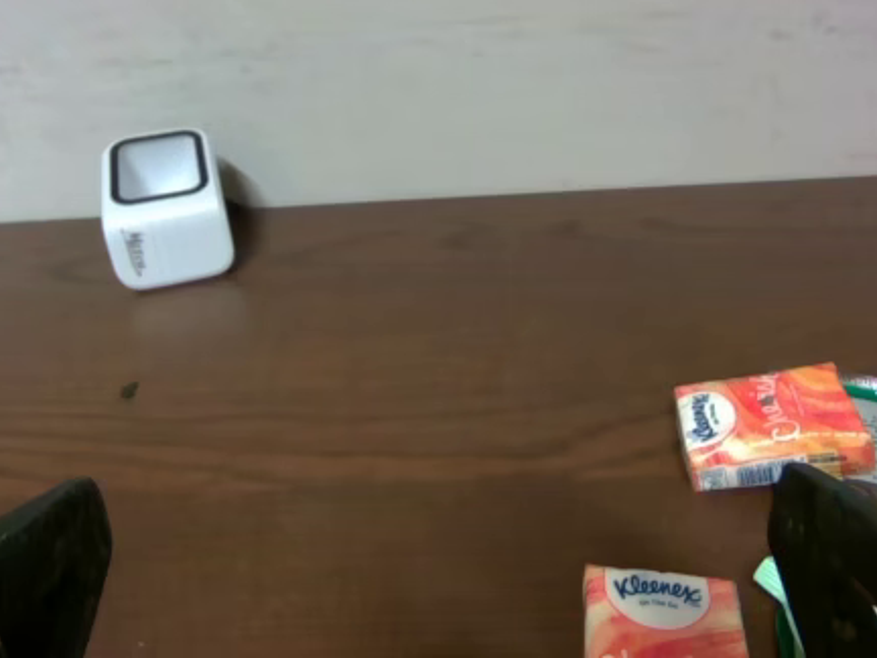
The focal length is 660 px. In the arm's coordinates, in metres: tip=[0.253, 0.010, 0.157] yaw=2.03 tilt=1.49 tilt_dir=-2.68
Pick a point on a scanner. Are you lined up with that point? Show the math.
Scanner: at (165, 210)
Spot straight below the gripper: below the image
Gap right in the image ~ -0.200 m
Gap up in the image ~ 0.381 m
Image right, in the arm's axes = (cos(yaw), sin(yaw)) = (cos(2.03), sin(2.03)) = (-0.443, 0.896)
Image up, in the arm's axes = (-sin(yaw), cos(yaw)) = (-0.896, -0.443)
Move = gap right * image right + gap up * image up = -0.200 * (-0.443, 0.896) + 0.381 * (-0.896, -0.443) = (-0.253, -0.348) m
Goal = tip + move = (0.253, 0.010) + (-0.253, -0.348) = (0.000, -0.338) m
Length of the move = sqrt((-0.253)**2 + (-0.348)**2) = 0.430 m
Lined up (within 0.02 m)? 0.430 >= 0.02, so no
